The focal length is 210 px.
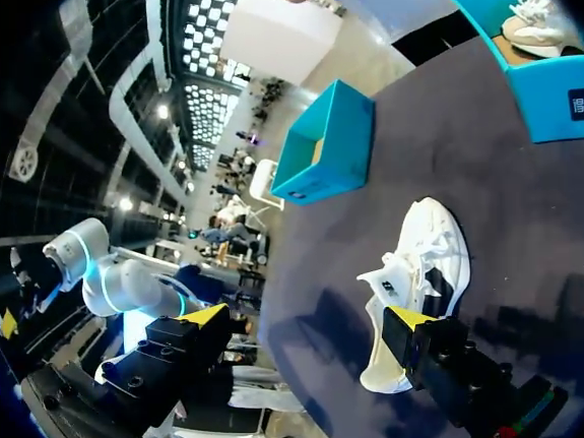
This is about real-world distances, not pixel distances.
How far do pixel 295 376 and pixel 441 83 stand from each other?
0.89 metres

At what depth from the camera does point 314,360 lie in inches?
18.92

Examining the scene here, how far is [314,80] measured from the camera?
13.769ft

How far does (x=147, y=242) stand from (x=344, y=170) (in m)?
7.16

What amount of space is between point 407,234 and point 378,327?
0.464 ft

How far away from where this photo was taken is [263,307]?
95.6 centimetres

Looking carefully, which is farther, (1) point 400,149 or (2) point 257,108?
(2) point 257,108

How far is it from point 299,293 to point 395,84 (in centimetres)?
71.3

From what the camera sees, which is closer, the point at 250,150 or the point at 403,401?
the point at 403,401

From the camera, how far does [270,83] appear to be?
5.36m

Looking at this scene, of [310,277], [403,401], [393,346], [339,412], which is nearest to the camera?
[393,346]

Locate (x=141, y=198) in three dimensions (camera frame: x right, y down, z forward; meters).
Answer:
(-4.762, -0.701, 5.532)

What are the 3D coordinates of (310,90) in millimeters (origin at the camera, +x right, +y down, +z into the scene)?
(355, -2852, 4138)

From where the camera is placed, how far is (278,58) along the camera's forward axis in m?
4.24

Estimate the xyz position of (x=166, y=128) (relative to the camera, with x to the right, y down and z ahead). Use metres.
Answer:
(-4.132, -2.968, 5.650)

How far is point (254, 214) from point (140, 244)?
449.5 centimetres

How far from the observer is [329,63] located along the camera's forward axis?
3654mm

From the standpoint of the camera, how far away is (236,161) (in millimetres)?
6085

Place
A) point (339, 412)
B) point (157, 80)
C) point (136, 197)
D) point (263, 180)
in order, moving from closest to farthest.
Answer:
point (339, 412)
point (263, 180)
point (157, 80)
point (136, 197)

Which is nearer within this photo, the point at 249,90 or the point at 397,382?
the point at 397,382

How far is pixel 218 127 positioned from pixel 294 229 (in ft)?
22.41

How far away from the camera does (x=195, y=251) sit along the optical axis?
5415mm

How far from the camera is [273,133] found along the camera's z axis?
5460 millimetres
